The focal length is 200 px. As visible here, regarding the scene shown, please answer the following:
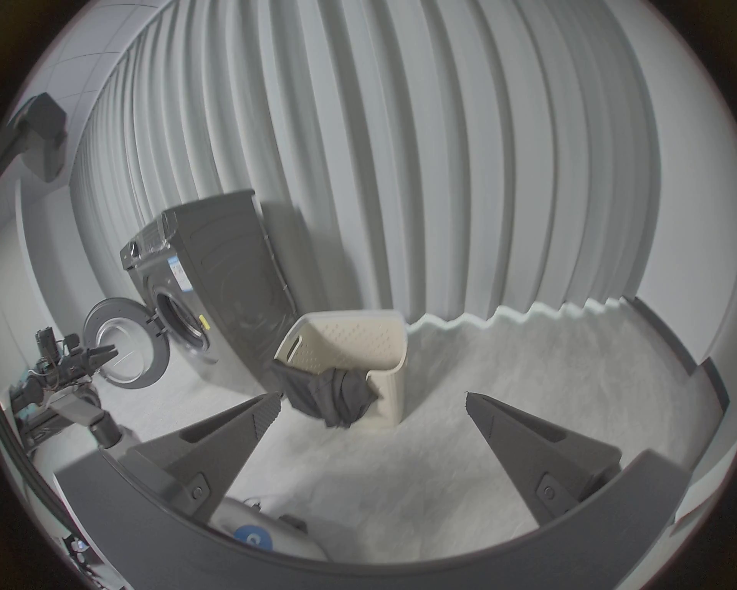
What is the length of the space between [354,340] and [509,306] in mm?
868

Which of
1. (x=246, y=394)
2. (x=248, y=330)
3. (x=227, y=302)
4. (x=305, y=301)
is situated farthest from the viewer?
(x=305, y=301)

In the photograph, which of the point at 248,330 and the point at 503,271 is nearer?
the point at 248,330

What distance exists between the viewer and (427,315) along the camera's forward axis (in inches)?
43.00

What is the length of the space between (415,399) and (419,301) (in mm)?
489

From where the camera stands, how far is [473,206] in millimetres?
759

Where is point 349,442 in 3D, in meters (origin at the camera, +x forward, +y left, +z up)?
(0.606, 0.068, -0.527)

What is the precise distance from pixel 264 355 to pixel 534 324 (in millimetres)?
1338

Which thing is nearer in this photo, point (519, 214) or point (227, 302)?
point (227, 302)

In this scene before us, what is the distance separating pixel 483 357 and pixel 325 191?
3.414ft

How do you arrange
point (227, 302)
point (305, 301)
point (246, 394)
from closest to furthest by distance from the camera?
point (227, 302)
point (246, 394)
point (305, 301)

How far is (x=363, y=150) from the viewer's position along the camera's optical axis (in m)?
0.694

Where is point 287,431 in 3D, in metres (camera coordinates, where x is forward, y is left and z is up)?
(0.663, 0.324, -0.547)

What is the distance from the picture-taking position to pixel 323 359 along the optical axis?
0.792 metres

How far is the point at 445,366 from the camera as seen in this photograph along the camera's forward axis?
0.818m

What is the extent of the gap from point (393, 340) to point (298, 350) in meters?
0.337

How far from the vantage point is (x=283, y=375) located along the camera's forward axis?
19.90 inches

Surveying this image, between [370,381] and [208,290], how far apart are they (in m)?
0.549

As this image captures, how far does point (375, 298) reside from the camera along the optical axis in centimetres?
102.4

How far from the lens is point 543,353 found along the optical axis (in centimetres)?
72.9

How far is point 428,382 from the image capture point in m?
0.767

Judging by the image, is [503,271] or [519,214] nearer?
[519,214]

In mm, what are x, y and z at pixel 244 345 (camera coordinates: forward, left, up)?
(639, 451, -187)
